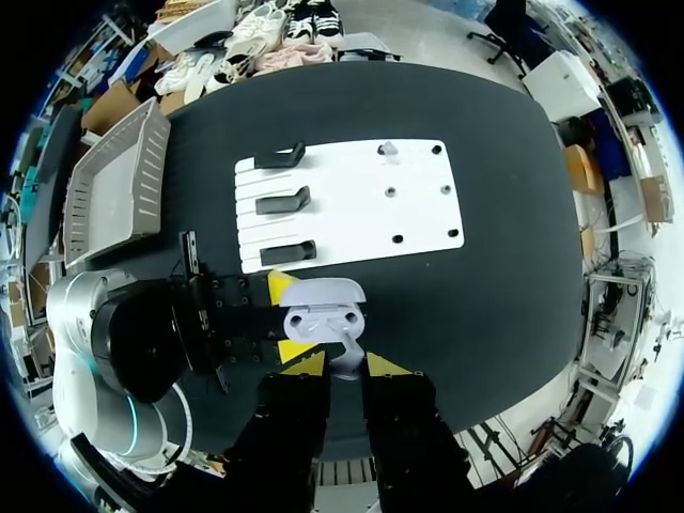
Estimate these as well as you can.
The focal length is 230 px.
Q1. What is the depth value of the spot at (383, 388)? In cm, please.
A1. 7.7 cm.

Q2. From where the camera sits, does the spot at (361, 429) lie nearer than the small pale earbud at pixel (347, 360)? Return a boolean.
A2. False

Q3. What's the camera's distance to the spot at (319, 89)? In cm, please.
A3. 26.7 cm.

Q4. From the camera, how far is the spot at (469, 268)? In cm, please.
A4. 29.2 cm.

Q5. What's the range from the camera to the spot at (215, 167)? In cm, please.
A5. 26.8 cm.

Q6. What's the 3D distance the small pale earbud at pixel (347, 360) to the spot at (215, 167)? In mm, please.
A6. 321 mm.

